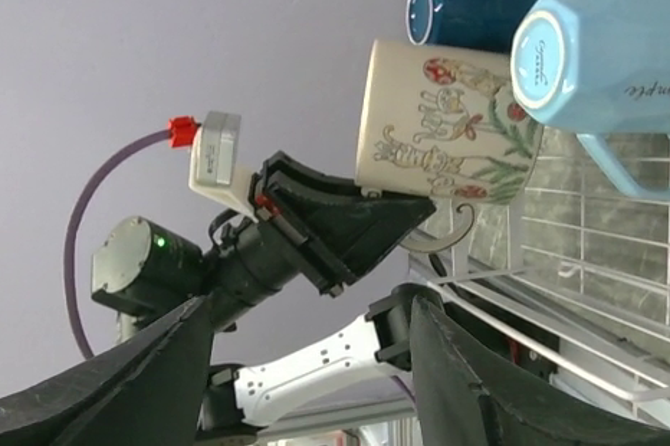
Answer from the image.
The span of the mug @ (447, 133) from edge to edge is 11.5 centimetres.
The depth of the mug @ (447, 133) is 35.4 centimetres.
